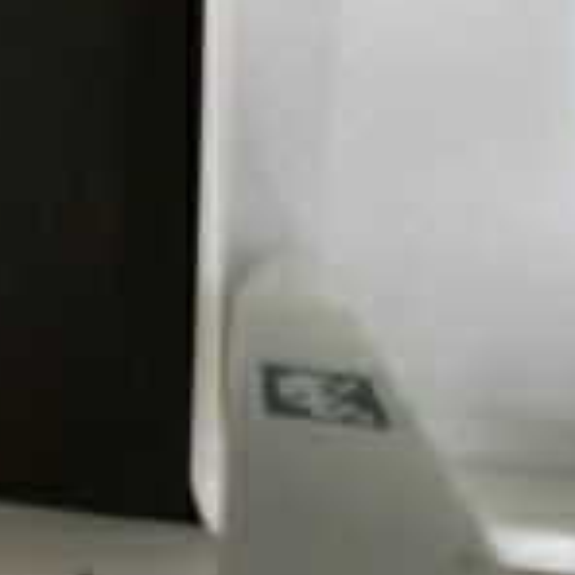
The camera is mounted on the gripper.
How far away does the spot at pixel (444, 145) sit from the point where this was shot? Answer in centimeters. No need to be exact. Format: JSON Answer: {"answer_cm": 18}
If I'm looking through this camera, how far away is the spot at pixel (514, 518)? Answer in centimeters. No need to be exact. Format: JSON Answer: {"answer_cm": 18}
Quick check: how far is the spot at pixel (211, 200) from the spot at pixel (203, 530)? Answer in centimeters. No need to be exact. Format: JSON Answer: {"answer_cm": 6}
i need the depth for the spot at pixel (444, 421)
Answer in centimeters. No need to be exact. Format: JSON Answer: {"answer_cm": 20}
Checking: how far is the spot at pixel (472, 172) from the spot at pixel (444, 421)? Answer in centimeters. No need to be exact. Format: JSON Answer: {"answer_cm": 5}
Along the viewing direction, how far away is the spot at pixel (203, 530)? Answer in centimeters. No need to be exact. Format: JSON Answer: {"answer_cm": 19}
